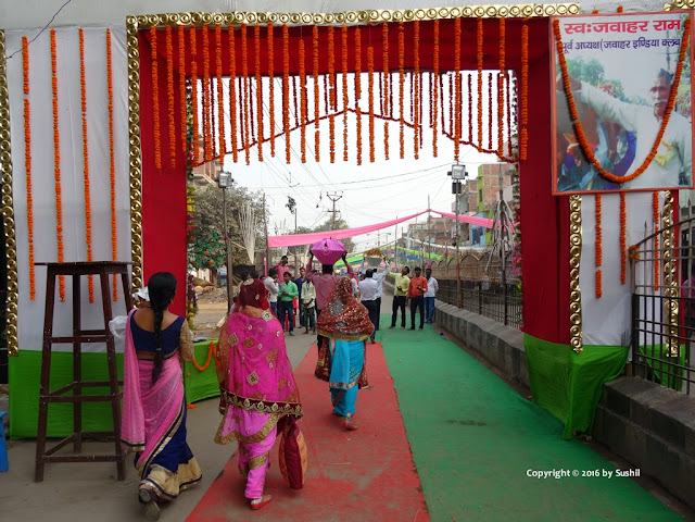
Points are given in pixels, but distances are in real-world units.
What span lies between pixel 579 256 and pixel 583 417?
1.32 m

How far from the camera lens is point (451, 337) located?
455 inches

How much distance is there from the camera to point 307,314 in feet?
40.8

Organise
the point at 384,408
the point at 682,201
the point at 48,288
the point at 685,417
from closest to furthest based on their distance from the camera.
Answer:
the point at 685,417 → the point at 48,288 → the point at 384,408 → the point at 682,201

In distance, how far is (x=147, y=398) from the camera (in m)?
3.45

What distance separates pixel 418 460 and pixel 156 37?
13.4ft

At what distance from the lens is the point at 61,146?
466 cm

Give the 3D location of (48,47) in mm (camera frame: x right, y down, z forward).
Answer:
(-2535, -1808, 4652)

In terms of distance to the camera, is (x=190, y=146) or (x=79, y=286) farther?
(x=190, y=146)

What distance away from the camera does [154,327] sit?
3.39m

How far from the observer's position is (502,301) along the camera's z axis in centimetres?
912

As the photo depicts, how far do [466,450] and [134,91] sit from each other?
403 cm

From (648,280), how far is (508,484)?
209 cm

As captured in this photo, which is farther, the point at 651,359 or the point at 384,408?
the point at 384,408

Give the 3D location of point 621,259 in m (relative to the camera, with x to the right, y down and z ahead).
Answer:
(2.26, -0.01, 4.52)

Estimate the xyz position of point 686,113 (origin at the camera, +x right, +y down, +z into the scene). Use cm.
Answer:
(260, -113, 421)

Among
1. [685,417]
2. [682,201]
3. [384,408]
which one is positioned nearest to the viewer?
[685,417]

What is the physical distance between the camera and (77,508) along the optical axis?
3.44 m

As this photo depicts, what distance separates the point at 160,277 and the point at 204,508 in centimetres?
145

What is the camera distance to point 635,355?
4.48 meters

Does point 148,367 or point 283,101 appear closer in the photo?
point 148,367

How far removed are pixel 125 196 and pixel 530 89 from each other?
13.0 ft

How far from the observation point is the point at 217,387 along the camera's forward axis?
620 centimetres
